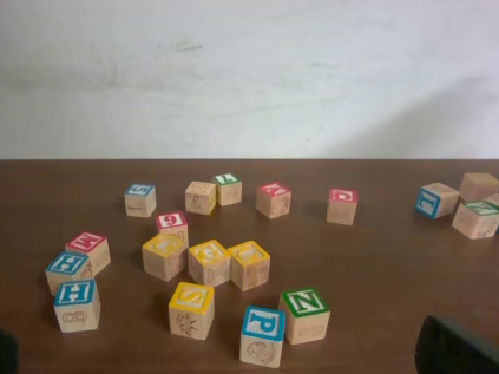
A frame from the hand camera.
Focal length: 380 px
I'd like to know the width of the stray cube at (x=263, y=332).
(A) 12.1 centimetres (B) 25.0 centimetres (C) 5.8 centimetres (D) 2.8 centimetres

D

